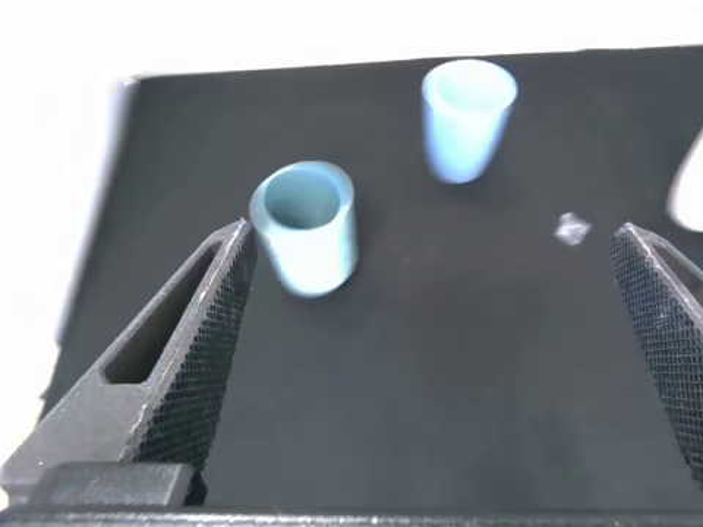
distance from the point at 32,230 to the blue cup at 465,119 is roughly 15 inches
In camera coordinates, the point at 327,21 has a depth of 23 inches.
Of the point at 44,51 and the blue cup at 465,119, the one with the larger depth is the point at 44,51.
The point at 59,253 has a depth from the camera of 18 inches.
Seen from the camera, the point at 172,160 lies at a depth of 22 inches.
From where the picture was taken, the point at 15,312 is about 16 inches away.
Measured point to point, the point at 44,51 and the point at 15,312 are 10 inches apart.
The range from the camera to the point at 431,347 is 16 inches.
